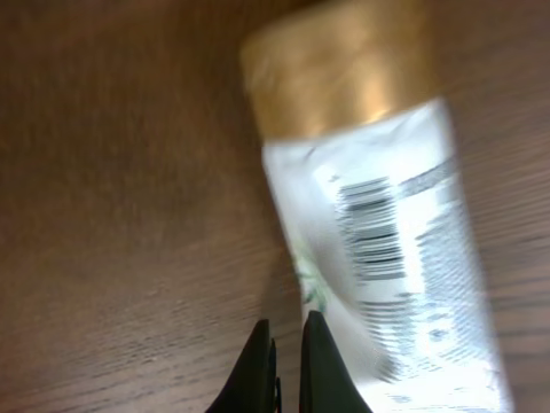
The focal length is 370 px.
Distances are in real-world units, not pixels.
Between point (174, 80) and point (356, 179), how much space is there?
0.09m

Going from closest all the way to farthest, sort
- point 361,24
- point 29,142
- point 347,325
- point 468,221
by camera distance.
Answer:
point 361,24 < point 347,325 < point 468,221 < point 29,142

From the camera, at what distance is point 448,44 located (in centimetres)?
11.7

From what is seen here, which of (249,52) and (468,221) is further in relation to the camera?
(468,221)

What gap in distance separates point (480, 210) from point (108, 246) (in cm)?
14.6

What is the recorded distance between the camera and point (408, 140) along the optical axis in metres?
0.08

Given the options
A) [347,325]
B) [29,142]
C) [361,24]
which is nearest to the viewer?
[361,24]

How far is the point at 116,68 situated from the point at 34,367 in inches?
5.91

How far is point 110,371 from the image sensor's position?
17.5 cm

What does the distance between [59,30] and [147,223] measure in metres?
0.08

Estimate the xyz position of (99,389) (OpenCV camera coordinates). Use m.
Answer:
(-0.085, 0.088, 0.179)

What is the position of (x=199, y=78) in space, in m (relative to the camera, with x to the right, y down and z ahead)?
(-0.027, -0.046, 0.134)

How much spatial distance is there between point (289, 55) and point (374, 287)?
60 mm

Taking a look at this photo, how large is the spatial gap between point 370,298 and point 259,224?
0.06m

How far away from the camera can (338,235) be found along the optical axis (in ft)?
0.31

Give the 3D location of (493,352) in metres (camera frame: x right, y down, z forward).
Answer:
(0.082, 0.055, 0.138)

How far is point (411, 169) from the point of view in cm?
8.3

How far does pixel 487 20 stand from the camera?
113mm

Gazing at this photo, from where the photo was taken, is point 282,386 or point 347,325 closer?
point 347,325

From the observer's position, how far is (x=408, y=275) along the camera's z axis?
0.09 meters

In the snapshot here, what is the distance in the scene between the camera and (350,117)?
0.265ft

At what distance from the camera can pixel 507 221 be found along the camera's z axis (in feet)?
0.41
